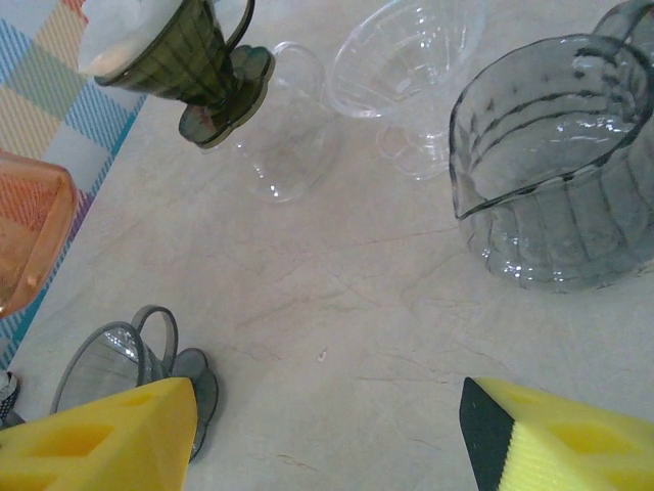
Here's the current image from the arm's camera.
Operator: Is the dark green dripper seen at (190, 56) lost if only the left half of the frame is kept? Format: JSON
Robot: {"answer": "no"}
Operator: If only the right half of the picture were kept, would the dark green dripper seen at (190, 56) be cropped out? Format: JSON
Robot: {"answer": "yes"}
